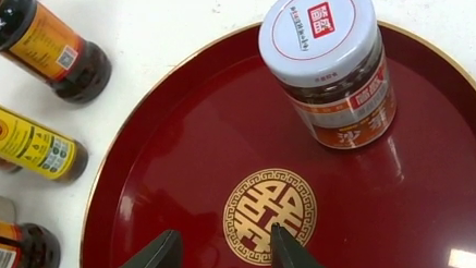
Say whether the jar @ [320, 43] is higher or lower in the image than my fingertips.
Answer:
Higher.
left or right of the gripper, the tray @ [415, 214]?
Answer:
right
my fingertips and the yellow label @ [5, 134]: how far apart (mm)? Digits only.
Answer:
268
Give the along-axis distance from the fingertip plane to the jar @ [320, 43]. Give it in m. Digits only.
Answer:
0.110
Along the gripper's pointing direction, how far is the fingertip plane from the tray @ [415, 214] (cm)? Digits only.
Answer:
7.0
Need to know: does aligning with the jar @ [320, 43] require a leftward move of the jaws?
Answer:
Nope.
